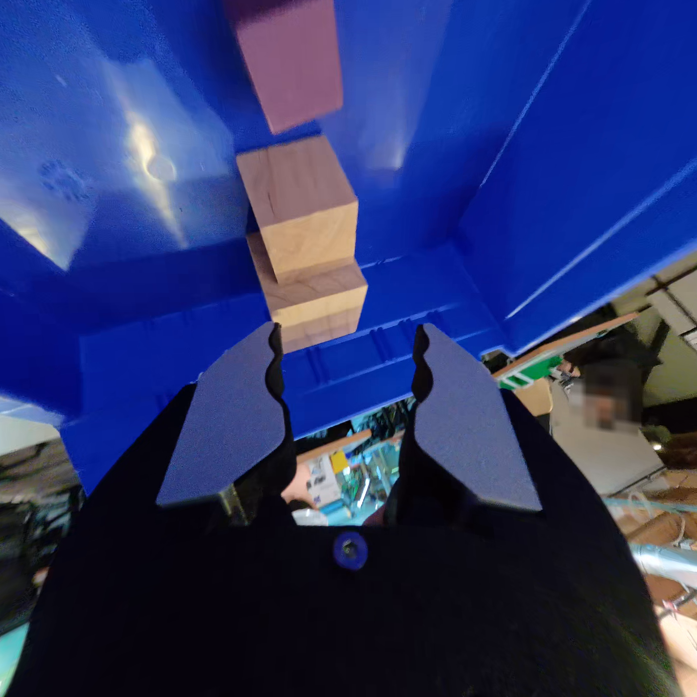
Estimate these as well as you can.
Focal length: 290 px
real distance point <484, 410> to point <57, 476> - 140.6 in
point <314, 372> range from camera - 7.5 in
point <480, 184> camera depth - 7.4 in
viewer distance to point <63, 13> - 2.9 in
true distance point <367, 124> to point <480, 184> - 3.8 in
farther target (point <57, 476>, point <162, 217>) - Point <57, 476>
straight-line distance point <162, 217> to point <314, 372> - 4.5 in
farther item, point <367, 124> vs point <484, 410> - Point <367, 124>
